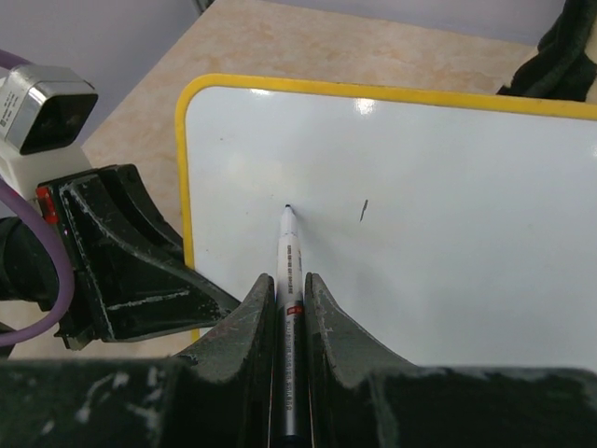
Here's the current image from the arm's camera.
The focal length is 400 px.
In terms of depth, which comes first from the camera: the spot at (x=281, y=305) or the spot at (x=23, y=130)?

The spot at (x=281, y=305) is nearer the lens.

nearer the camera? the spot at (x=390, y=148) or the spot at (x=86, y=225)

That would be the spot at (x=390, y=148).

Estimate the camera's range to the spot at (x=71, y=183).

It's about 21.3 centimetres away.

What is the Euclidean distance between the spot at (x=71, y=183) and the spot at (x=390, y=148)?

~16.5 centimetres

How far is the spot at (x=27, y=161) from where the picture was taken?

The spot at (x=27, y=161) sits about 21.5 centimetres away.

Depth estimate for the spot at (x=160, y=263), please.

23.0 centimetres or so.

How far is it from the spot at (x=86, y=225) over to the spot at (x=23, y=130)?

Roughly 5.6 centimetres.

